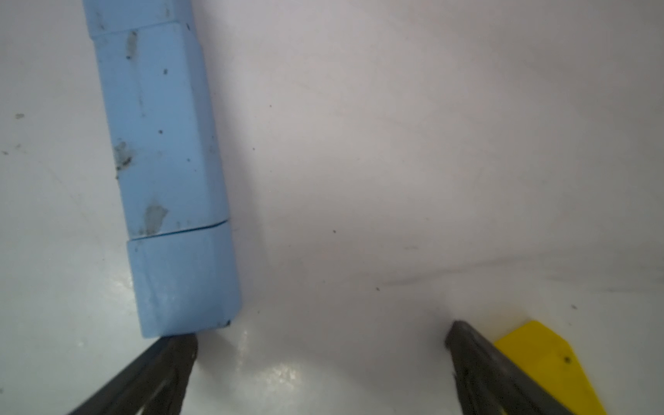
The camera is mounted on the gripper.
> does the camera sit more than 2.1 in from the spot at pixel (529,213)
yes
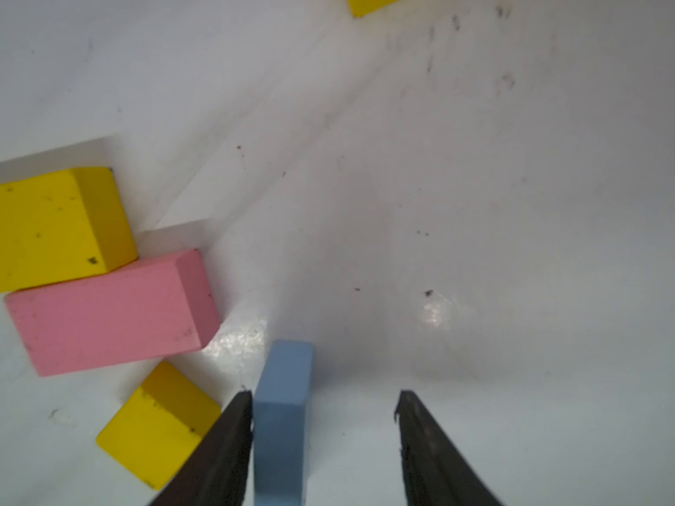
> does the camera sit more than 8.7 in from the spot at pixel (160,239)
no
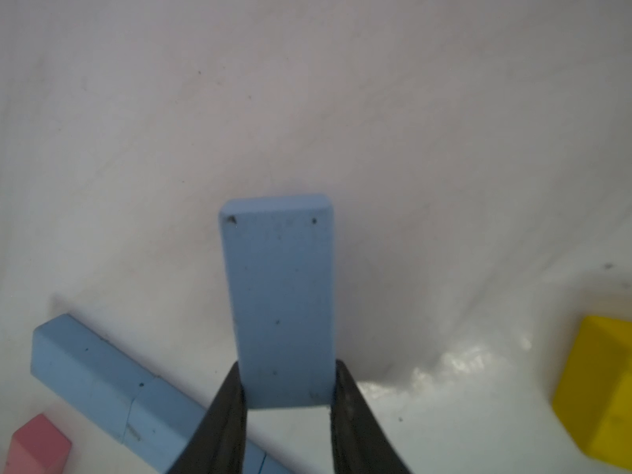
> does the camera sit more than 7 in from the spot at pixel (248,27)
no
